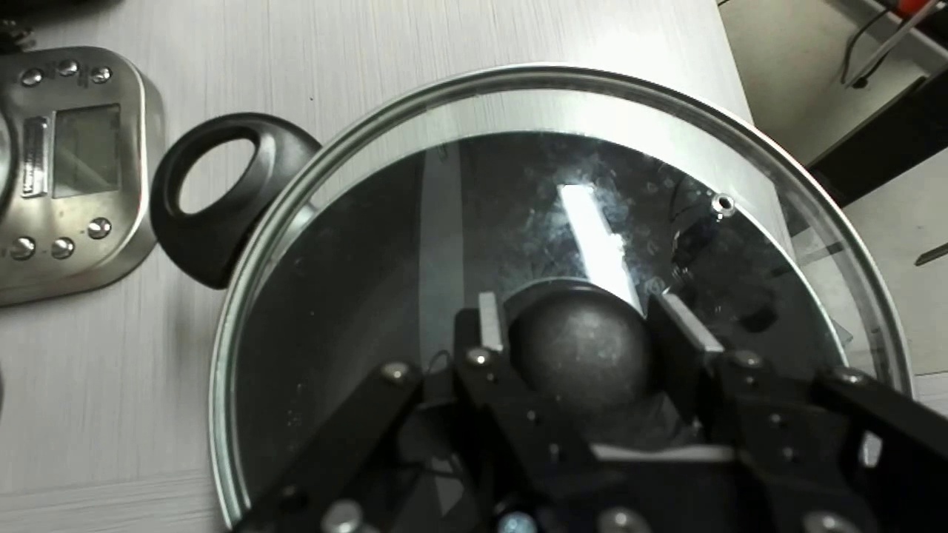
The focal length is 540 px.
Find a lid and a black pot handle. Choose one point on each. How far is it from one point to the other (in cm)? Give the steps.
Lid: at (541, 176), depth ≈ 22.8 cm
Black pot handle: at (202, 237), depth ≈ 24.1 cm
Offset in the image plane ≈ 15.1 cm
Depth offset = 24.1 - 22.8 = 1.3 cm
Total distance = sqrt(offset in the image plane^2 + depth offset^2) = sqrt(15.1^2 + 1.3^2) = 15.2 cm
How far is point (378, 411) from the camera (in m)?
0.104
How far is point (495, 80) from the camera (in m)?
0.236
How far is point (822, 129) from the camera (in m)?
1.339
